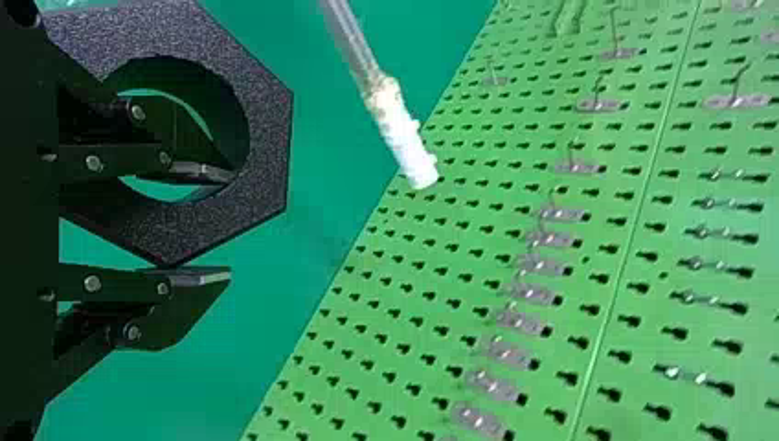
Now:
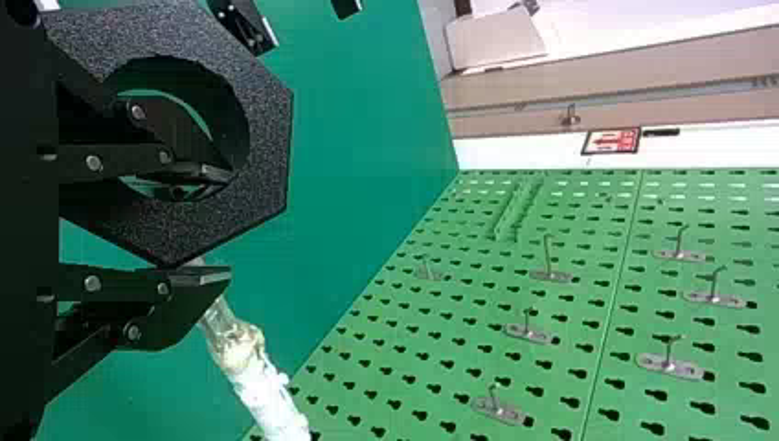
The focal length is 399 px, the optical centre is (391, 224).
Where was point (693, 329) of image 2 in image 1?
[765, 66]
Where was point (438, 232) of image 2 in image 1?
[497, 43]
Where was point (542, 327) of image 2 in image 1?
[611, 98]
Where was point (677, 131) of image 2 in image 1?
out of view
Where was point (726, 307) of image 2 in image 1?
out of view
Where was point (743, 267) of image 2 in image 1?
out of view
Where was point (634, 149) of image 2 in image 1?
out of view
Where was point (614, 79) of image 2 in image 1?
out of view
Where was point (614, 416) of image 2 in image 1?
[680, 150]
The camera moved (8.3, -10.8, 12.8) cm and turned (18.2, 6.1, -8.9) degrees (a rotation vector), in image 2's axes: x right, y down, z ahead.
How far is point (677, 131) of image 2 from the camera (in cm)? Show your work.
Match in image 1: out of view, so can't triangulate
Depth ≈ 127.5 cm
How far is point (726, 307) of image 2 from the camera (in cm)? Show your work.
Match in image 1: out of view, so can't triangulate
Depth ≈ 60.7 cm
